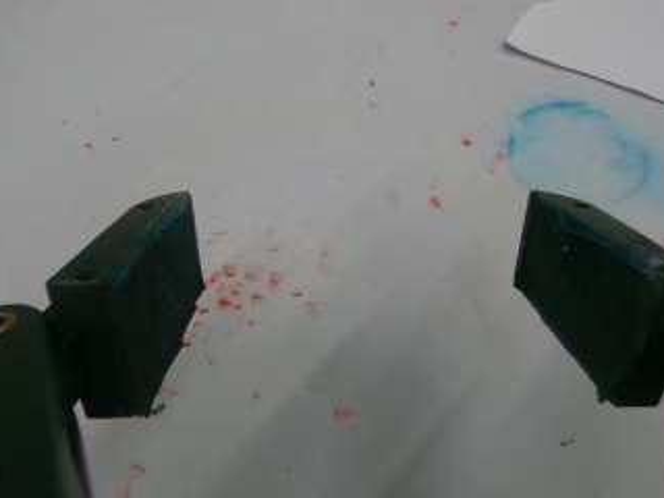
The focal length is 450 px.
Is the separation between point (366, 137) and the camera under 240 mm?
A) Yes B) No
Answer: A
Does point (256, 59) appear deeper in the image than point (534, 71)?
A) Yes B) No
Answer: A
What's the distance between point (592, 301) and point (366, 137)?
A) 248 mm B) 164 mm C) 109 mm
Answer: C
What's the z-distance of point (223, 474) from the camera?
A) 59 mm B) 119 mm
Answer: B
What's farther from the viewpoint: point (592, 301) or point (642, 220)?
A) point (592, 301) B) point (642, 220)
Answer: B
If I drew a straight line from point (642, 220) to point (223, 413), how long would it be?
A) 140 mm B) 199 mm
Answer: A
